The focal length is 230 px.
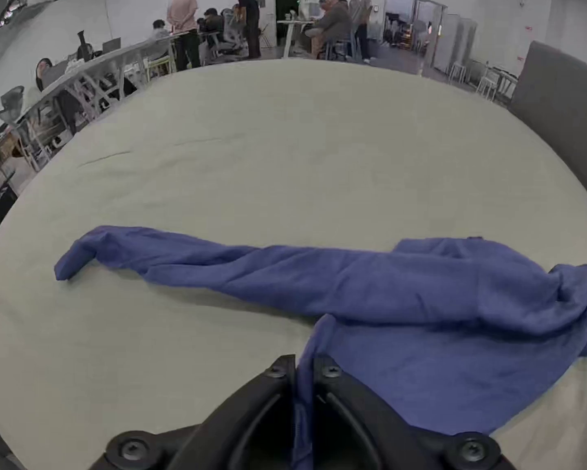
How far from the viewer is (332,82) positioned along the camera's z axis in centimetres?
62.4

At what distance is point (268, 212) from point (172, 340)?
16.2 centimetres

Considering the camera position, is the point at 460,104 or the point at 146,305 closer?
the point at 146,305

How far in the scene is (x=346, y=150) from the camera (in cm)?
34.0

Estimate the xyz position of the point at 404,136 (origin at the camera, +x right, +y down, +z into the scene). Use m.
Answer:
(0.210, -0.193, 0.388)

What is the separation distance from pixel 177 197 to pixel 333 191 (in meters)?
0.198

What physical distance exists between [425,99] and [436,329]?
743mm

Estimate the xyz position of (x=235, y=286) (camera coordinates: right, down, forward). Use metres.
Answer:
(-0.048, 0.042, 0.183)

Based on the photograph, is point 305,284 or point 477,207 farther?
point 477,207

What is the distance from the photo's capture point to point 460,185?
0.297 metres

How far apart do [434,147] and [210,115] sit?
466 millimetres

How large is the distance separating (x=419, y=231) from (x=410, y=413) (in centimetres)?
18.9

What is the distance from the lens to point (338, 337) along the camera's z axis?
0.475 ft

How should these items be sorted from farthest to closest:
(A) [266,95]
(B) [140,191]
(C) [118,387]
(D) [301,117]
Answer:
(A) [266,95], (D) [301,117], (B) [140,191], (C) [118,387]

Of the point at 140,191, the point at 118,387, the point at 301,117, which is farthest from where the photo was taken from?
the point at 301,117

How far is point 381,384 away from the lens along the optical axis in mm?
112

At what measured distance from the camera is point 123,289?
0.634 feet

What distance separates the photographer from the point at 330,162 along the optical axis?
317 millimetres

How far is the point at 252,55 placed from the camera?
374.9 centimetres

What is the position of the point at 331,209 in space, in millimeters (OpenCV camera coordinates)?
(42, -29, 257)

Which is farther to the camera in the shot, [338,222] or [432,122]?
[432,122]

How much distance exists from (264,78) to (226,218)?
25.47 inches

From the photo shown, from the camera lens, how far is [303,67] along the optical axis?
0.799 m
